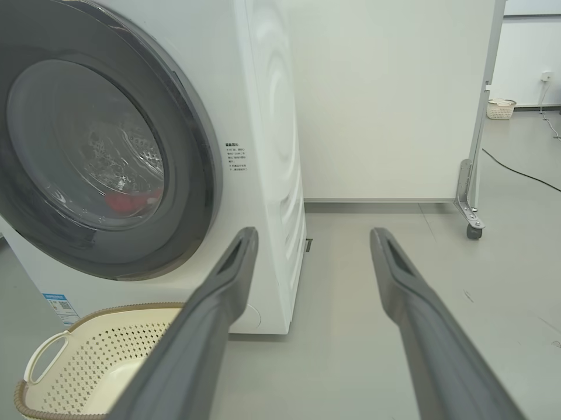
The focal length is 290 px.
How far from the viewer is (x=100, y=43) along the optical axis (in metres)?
0.40

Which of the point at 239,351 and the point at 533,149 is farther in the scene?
the point at 533,149

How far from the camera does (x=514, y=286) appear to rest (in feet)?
2.24

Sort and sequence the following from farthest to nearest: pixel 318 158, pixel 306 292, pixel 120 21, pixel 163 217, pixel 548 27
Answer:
pixel 548 27
pixel 318 158
pixel 306 292
pixel 163 217
pixel 120 21

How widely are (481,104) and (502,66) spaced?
6.984ft

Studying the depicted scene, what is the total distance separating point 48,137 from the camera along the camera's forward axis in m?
0.58

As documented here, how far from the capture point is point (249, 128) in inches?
17.46

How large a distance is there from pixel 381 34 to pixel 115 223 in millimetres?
853

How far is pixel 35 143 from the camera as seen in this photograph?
56.0cm

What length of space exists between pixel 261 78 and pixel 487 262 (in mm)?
793

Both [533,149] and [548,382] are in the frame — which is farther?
[533,149]

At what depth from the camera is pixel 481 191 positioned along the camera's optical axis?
1.19 m

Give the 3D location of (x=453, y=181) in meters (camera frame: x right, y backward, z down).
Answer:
(0.615, -0.985, -0.104)

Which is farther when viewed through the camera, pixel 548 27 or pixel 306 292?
pixel 548 27

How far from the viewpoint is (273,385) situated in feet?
1.79

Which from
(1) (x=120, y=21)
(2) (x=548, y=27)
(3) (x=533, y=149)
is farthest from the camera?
(2) (x=548, y=27)

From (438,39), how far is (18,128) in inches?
40.07

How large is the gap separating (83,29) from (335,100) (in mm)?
709

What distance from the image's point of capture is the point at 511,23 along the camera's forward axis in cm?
221.6

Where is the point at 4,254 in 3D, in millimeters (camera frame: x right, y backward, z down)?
(-1154, -1222, 187)

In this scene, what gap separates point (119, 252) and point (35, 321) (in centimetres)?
53.4

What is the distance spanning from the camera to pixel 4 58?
0.45 metres

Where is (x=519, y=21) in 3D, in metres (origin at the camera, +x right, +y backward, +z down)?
(1.929, -2.203, -1.534)
